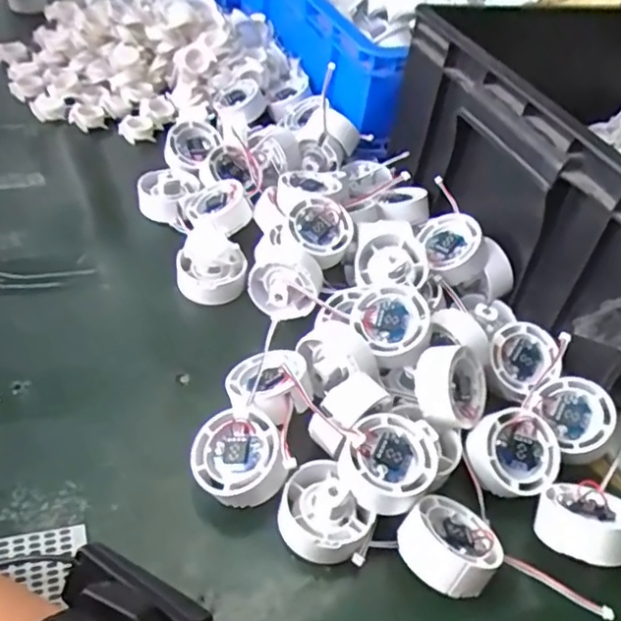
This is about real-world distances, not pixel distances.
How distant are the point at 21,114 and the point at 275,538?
573 millimetres

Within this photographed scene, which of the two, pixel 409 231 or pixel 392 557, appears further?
pixel 409 231

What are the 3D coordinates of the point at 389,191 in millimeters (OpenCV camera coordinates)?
(74, -112, 595)

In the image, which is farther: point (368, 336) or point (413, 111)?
point (413, 111)

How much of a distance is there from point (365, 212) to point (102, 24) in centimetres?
40.0

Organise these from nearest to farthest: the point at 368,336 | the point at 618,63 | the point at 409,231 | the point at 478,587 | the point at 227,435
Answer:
the point at 478,587 < the point at 227,435 < the point at 368,336 < the point at 409,231 < the point at 618,63

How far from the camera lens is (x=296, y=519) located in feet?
1.177

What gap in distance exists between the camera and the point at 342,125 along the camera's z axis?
60.7 centimetres

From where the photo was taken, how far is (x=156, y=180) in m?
0.575

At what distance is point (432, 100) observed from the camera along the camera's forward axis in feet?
1.847

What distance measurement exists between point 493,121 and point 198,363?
0.285 m

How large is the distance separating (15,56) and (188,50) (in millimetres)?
226

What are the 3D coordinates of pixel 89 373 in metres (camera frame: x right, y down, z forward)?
(-0.156, 0.045, 0.446)

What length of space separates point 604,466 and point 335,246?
0.809 feet

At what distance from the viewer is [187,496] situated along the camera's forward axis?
1.247 feet

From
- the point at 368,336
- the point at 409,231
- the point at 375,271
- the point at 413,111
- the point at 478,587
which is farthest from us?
the point at 413,111

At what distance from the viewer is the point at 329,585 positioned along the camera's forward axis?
1.148ft

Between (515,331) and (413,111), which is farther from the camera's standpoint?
(413,111)

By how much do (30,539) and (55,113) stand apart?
0.486 meters

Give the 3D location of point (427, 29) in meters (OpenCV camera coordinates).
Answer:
(0.103, -0.245, 0.557)

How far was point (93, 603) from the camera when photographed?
27.9 centimetres

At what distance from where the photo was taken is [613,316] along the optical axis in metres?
0.424

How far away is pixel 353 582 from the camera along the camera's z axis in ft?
1.155
